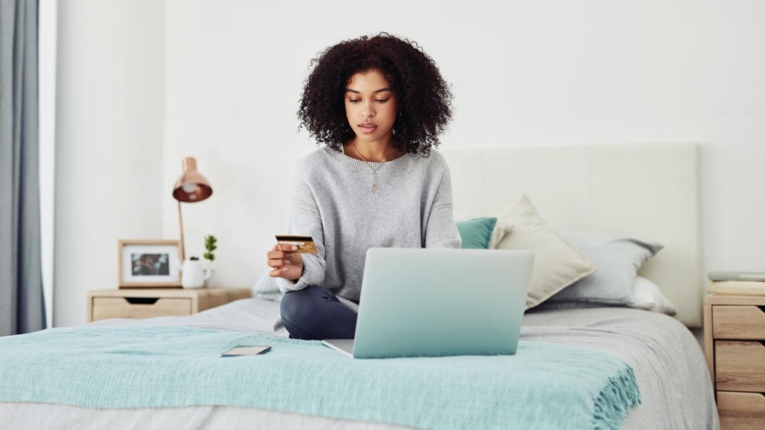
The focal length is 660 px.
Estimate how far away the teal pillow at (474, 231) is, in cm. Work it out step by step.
Edges: (456, 223), (496, 223)
Physical size ≈ 14.3 cm
Apparent size = 496 - 456 = 40 px
Depth = focal length × physical size / apparent size = 660 × 14.3 / 40 = 235.9 cm
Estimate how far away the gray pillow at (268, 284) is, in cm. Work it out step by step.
Edges: (252, 289), (279, 289)
Physical size ≈ 11.2 cm
Apparent size = 279 - 252 = 27 px
Depth = focal length × physical size / apparent size = 660 × 11.2 / 27 = 273.8 cm
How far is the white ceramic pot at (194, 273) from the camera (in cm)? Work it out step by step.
Edges: (191, 258), (191, 288)
Physical size ≈ 14.4 cm
Apparent size = 288 - 258 = 30 px
Depth = focal length × physical size / apparent size = 660 × 14.4 / 30 = 316.8 cm
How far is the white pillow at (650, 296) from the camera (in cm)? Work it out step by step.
Edges: (630, 299), (675, 309)
Physical size ≈ 16.8 cm
Apparent size = √((675 - 630)² + (309 - 299)²) = 46 px
Depth = focal length × physical size / apparent size = 660 × 16.8 / 46 = 241.0 cm
